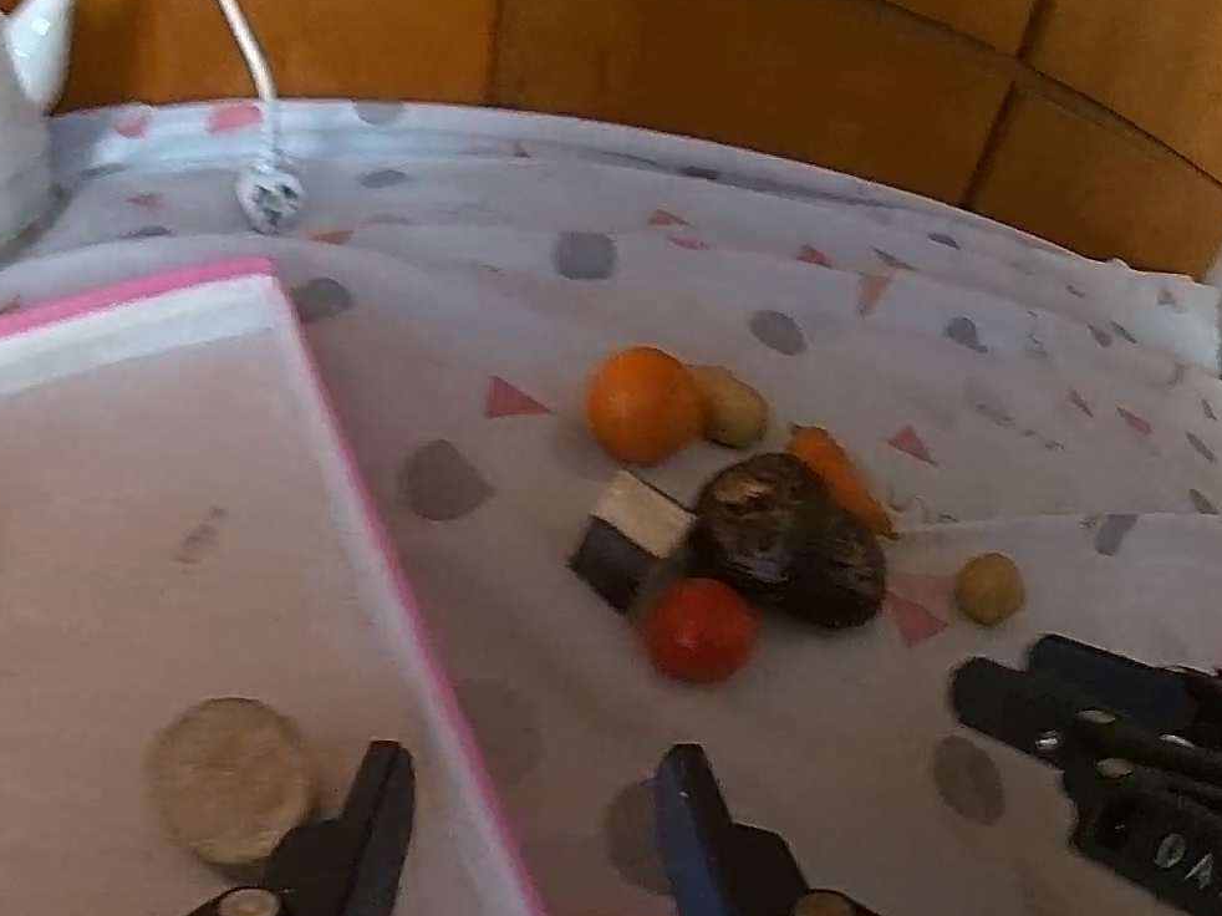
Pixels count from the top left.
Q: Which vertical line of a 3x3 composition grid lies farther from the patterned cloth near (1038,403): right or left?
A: Left
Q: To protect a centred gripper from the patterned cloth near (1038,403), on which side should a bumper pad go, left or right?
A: Right
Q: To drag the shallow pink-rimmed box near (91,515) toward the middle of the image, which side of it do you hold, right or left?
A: Right
